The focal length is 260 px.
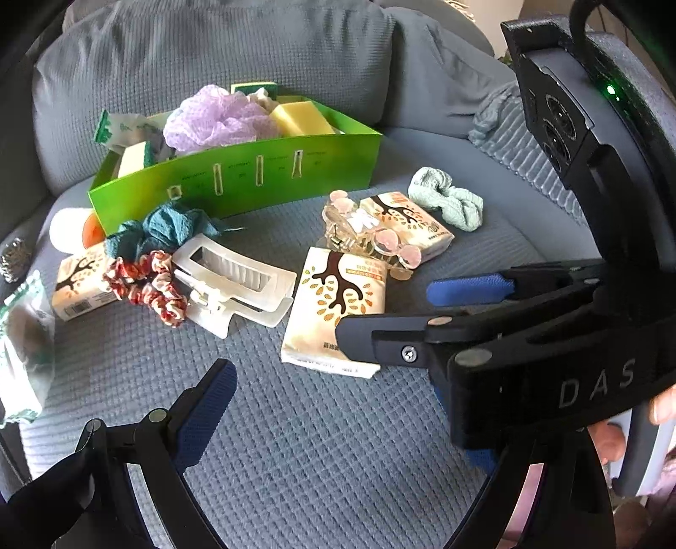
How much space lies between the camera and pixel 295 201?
244 millimetres

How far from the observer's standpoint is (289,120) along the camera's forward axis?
0.221 meters

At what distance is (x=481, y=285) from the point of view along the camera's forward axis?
139mm

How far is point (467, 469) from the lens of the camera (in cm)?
12.0

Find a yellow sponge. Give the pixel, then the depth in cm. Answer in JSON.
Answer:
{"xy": [300, 118], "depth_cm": 22.9}

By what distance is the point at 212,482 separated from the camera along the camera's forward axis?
0.097 m

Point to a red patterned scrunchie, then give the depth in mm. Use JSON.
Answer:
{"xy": [148, 287], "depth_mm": 139}

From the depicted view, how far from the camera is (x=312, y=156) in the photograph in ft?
0.695

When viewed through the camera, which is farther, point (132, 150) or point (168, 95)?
point (168, 95)

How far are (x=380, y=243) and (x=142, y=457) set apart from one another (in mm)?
174

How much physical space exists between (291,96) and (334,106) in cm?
8.9

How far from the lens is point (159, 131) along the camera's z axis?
20.7 cm

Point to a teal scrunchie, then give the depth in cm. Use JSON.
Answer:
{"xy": [165, 230], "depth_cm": 14.7}

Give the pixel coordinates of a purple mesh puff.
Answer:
(216,118)

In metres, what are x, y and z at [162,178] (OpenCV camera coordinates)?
(-0.131, -0.084, 0.151)

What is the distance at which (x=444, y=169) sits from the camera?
0.449 m

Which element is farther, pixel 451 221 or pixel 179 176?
pixel 451 221

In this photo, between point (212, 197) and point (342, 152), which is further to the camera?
point (342, 152)

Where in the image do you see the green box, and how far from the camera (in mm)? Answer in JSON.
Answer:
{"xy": [237, 178], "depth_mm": 190}

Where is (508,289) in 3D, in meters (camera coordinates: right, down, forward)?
(0.098, -0.001, 0.127)

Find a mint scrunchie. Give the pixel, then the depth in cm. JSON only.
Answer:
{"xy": [448, 199], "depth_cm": 25.1}

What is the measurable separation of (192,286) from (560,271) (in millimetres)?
199

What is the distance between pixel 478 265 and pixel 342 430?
199 millimetres
